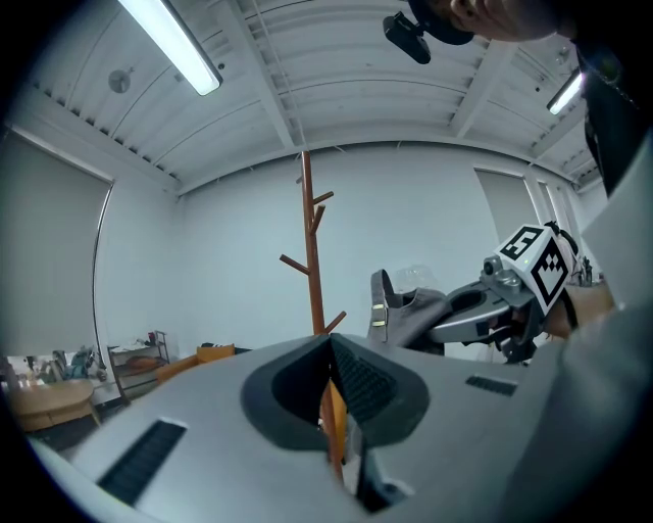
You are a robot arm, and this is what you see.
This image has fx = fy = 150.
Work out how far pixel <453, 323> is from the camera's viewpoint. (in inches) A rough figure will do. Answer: Approximately 5 in.
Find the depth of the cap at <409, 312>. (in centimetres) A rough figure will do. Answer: Approximately 17 cm.
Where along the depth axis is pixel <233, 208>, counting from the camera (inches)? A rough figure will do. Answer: Approximately 65 in.
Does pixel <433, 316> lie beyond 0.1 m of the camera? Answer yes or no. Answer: Yes.
